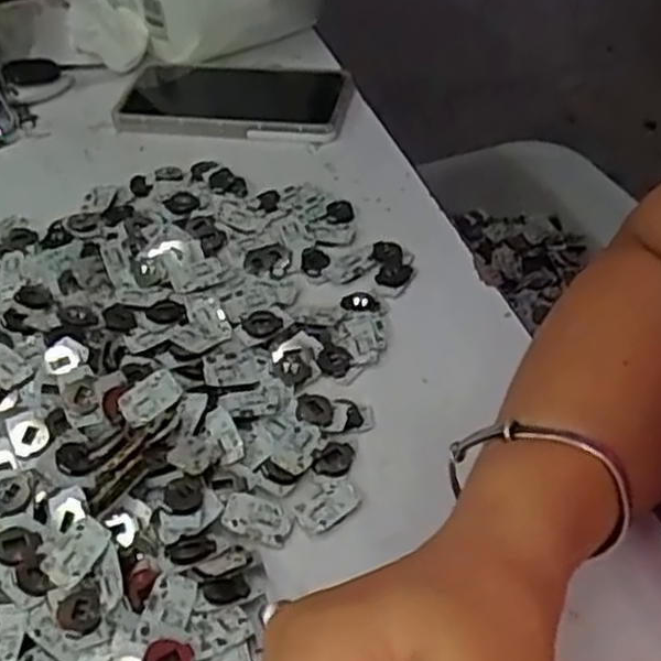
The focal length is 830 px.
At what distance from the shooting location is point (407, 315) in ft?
1.587

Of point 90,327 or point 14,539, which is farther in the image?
point 90,327

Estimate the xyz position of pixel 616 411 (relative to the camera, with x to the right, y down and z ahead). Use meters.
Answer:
(0.115, 0.033, 0.343)

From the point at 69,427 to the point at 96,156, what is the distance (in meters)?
0.258

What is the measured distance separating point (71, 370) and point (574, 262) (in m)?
0.514

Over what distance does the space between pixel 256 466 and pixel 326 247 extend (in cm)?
16.0

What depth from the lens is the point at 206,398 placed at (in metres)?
0.402

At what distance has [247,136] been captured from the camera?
0.584m

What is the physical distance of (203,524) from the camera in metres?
0.357

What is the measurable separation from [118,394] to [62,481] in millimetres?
51

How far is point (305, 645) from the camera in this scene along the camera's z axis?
21.4cm

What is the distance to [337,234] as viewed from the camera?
1.645 ft

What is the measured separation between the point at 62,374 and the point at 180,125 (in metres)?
0.258

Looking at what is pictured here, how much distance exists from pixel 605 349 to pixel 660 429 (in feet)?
0.128

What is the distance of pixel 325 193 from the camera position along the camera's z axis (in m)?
0.527

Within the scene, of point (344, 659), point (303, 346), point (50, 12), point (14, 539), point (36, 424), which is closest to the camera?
point (344, 659)

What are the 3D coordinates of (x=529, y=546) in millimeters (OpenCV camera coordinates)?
(61, 67, 256)

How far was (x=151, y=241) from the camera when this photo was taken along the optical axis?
0.486 meters

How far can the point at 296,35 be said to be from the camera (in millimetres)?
691

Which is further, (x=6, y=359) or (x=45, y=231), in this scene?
(x=45, y=231)

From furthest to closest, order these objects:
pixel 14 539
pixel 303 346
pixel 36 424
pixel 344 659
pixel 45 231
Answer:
1. pixel 45 231
2. pixel 303 346
3. pixel 36 424
4. pixel 14 539
5. pixel 344 659

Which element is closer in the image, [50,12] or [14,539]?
[14,539]

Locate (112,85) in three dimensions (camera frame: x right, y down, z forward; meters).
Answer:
(-0.174, -0.195, 0.657)
